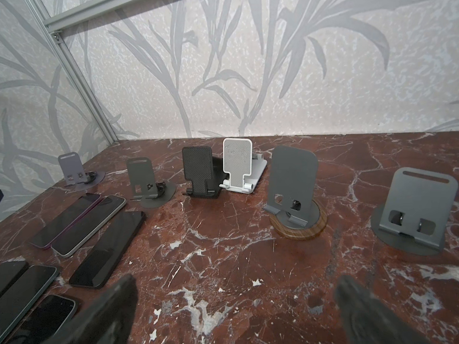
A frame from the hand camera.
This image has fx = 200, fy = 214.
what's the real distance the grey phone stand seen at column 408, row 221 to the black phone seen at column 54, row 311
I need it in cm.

Approx. 50.7 centimetres

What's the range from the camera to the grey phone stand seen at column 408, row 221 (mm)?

Approx. 251 millimetres

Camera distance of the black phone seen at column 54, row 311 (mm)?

Approx. 297 millimetres

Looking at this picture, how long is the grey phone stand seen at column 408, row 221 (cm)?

Approx. 10.5 centimetres

